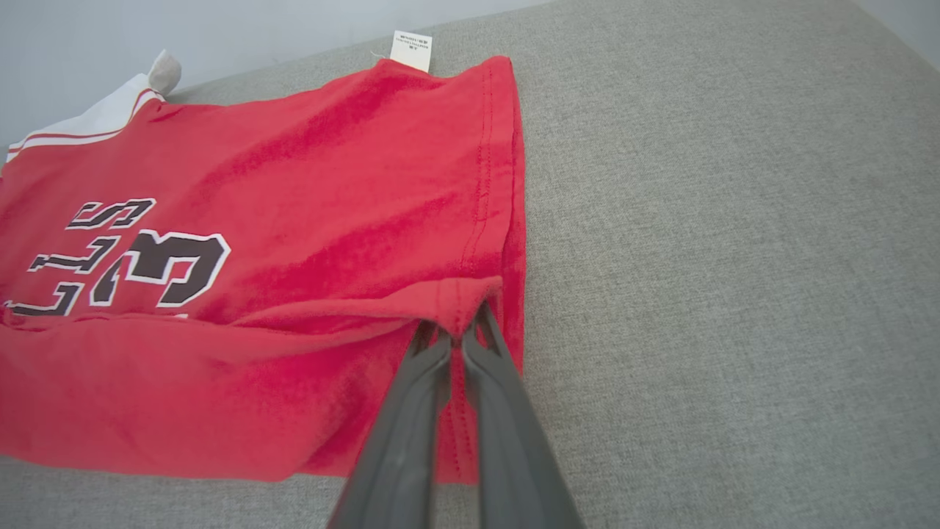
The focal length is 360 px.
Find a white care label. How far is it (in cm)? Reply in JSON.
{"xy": [409, 42], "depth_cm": 23.1}
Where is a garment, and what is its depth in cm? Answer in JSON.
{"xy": [239, 239], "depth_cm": 17.8}
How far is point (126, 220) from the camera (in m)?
0.203
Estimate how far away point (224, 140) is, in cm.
22.2
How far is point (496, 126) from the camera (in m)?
0.194
